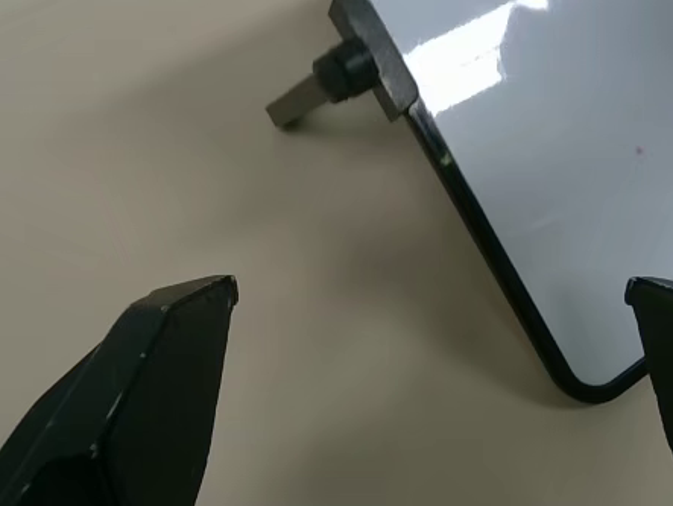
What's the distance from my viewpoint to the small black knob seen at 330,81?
14.3 cm
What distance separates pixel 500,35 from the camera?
15.0 cm
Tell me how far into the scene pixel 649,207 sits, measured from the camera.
15.1 cm
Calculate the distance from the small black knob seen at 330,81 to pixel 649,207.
8.9 cm
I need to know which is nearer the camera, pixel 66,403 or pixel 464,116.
pixel 66,403
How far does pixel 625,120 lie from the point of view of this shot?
15.2 cm
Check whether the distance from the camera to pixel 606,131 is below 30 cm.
yes
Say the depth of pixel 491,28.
14.9 cm
